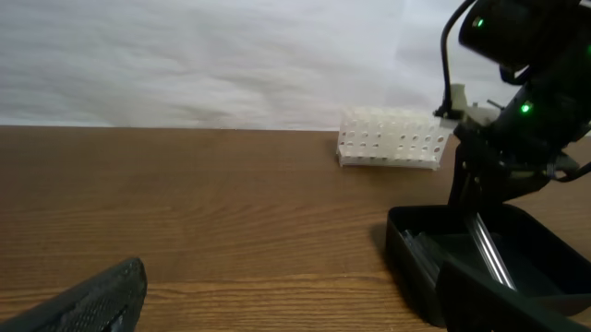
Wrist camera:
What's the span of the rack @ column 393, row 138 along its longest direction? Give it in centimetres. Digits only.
18.2
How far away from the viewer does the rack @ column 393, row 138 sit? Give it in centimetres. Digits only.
50.0
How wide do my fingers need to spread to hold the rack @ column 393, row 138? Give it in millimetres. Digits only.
100
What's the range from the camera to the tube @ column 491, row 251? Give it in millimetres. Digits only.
314
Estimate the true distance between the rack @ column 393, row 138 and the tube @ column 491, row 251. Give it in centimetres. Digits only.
23.4
